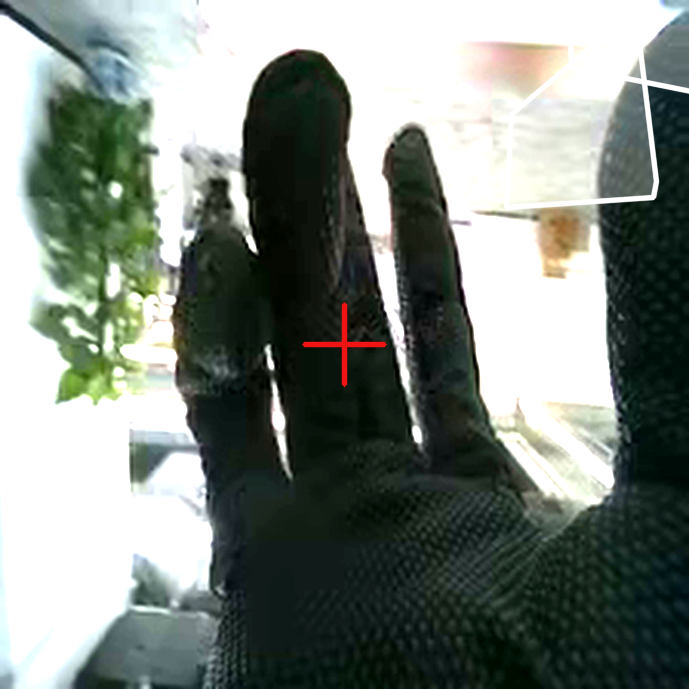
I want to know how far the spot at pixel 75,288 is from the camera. Close to 3.9 feet.
